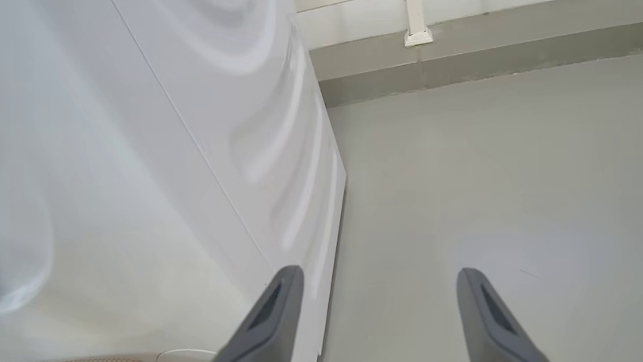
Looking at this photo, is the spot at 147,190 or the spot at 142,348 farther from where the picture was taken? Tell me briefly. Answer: The spot at 142,348.
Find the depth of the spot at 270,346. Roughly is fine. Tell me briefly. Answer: Estimated at 70 millimetres.
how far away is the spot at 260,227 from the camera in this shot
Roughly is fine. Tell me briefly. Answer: The depth is 373 millimetres.
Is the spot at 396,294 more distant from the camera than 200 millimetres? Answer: yes
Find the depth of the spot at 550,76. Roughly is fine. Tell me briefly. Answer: Depth: 795 millimetres.
